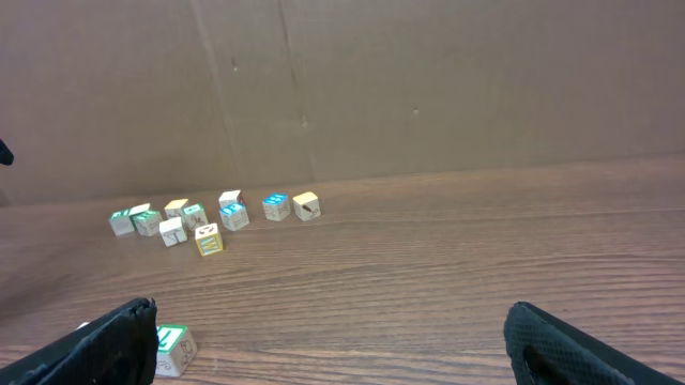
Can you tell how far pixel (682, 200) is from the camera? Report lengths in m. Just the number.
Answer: 0.428
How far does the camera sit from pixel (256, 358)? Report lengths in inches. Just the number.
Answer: 12.2
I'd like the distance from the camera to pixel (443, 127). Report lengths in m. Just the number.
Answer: 0.583
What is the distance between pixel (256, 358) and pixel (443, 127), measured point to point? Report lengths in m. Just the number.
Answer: 0.450
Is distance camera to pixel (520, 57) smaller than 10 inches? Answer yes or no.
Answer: No
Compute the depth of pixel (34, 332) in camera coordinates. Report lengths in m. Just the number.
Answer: 0.388
